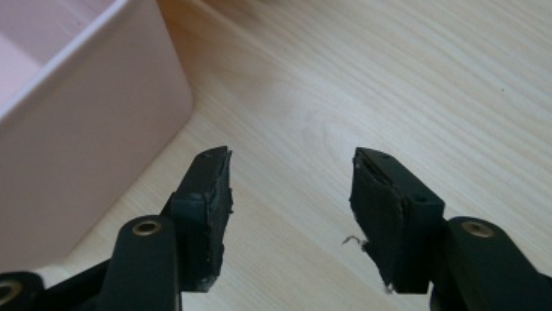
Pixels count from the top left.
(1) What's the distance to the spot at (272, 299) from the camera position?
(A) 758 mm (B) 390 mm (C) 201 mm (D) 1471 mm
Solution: C
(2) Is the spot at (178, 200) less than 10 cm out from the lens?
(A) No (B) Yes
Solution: B
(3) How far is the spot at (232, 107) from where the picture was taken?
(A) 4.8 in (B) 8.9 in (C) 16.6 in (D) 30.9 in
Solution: B
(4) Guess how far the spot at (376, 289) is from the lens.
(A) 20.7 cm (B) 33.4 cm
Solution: A
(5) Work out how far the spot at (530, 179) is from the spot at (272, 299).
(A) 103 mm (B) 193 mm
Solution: B
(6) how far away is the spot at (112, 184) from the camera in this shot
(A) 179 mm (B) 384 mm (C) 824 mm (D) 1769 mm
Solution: A
